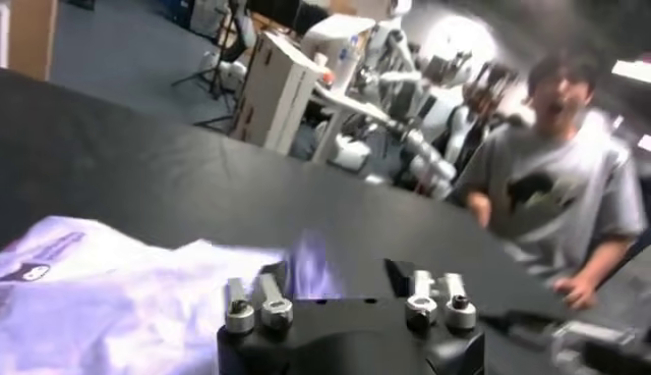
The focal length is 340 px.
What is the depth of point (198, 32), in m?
5.604
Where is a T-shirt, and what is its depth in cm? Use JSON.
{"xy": [559, 185], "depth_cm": 109.6}
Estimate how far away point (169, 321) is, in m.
0.242
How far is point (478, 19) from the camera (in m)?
5.873
